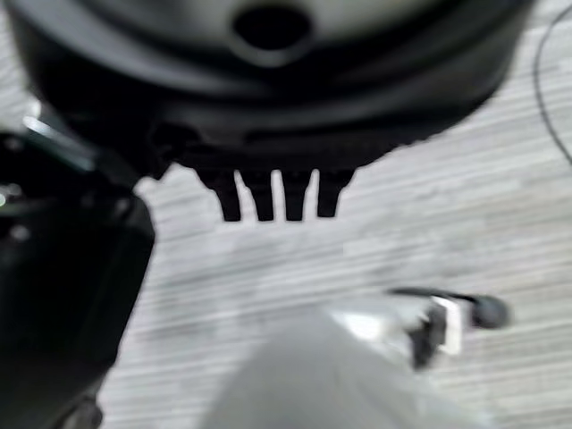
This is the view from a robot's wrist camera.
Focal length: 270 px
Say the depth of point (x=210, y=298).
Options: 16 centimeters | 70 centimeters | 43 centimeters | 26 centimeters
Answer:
70 centimeters
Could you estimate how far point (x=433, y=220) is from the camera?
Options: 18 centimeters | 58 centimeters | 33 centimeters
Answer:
58 centimeters
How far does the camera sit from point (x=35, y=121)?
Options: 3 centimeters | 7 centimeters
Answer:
7 centimeters
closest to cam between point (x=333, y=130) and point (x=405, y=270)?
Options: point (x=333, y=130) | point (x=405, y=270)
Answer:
point (x=333, y=130)
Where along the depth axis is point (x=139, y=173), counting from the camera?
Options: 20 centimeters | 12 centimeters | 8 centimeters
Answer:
8 centimeters
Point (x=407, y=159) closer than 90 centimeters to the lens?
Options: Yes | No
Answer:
Yes
